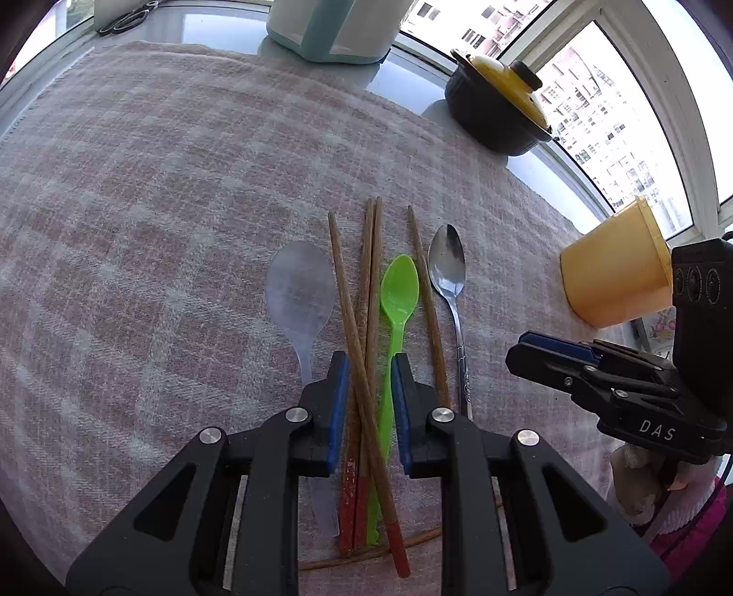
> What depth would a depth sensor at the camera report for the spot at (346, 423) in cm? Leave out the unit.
13.1
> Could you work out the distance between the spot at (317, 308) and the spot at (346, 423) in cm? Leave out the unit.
6.2
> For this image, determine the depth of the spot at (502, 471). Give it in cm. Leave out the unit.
6.3
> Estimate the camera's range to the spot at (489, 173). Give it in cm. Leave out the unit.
28.1
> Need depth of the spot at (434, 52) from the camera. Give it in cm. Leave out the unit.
36.1
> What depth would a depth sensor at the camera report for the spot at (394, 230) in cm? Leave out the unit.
18.9
